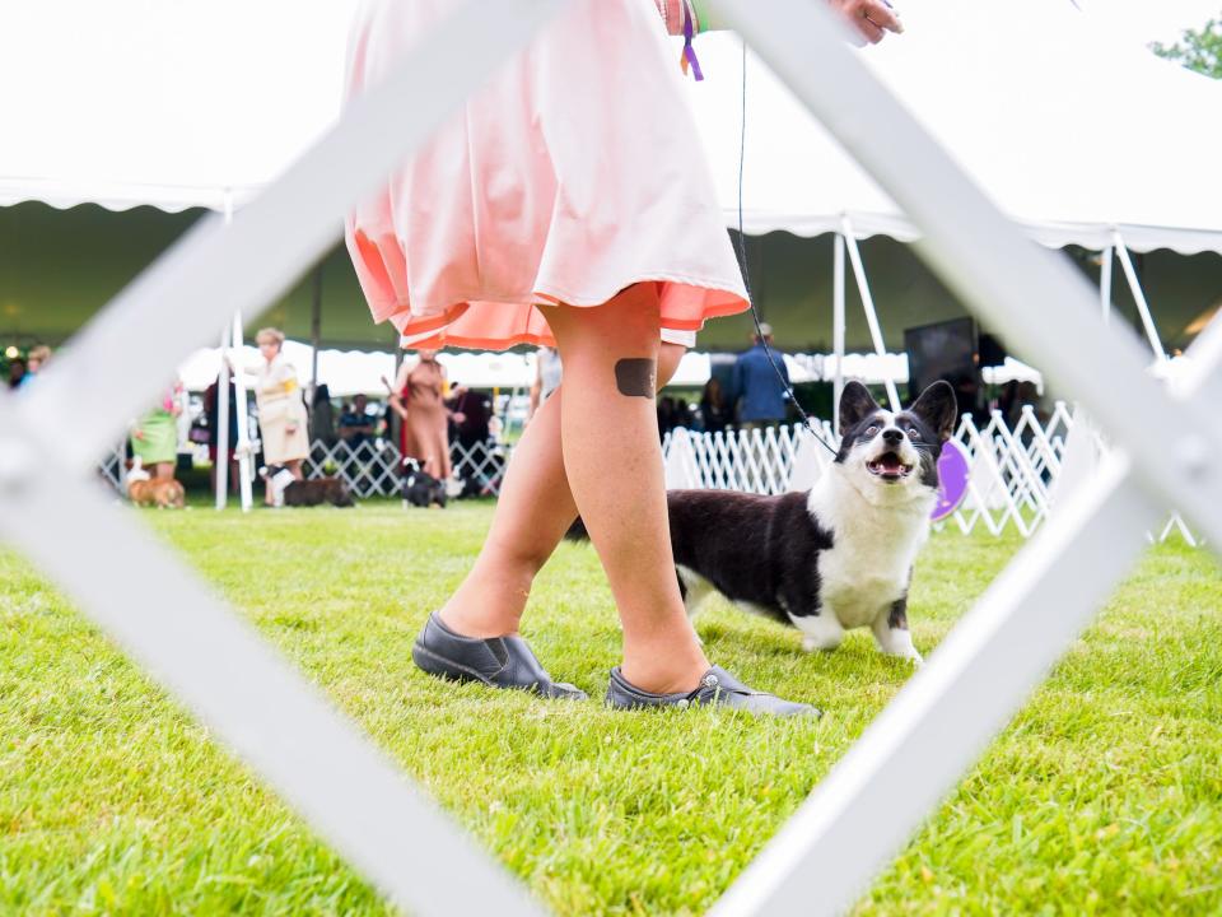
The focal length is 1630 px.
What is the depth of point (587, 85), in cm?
175.0
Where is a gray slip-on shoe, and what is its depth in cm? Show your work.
Location: (707, 694)
Edges: (607, 689), (821, 715)
Size in the image = sqrt((821 - 607)^2 + (715 - 689)^2) = 216 px
Real size: about 25.3 cm
Depth = focal length * real size / size in the image = 1630 * 25.3 / 216 = 190.9 cm
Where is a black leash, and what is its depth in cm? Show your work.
Location: (742, 255)
Edges: (742, 45), (822, 446)
Size in the image = sqrt((822 - 742)^2 + (446 - 45)^2) = 409 px
Real size: about 52.9 cm
Depth = focal length * real size / size in the image = 1630 * 52.9 / 409 = 210.8 cm
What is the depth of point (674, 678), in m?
1.908
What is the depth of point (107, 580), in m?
1.265
